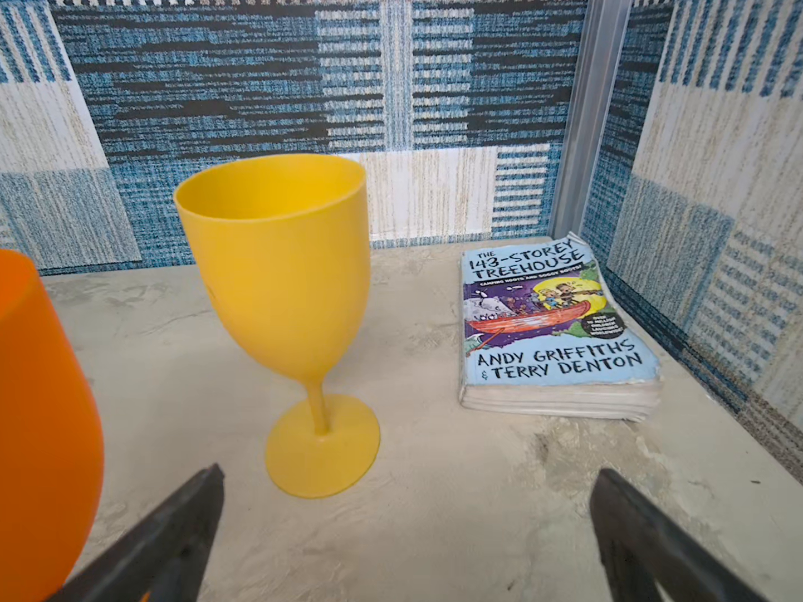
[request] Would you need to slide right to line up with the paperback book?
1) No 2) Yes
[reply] 2
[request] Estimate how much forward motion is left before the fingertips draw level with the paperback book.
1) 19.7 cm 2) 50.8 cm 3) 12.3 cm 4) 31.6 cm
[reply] 1
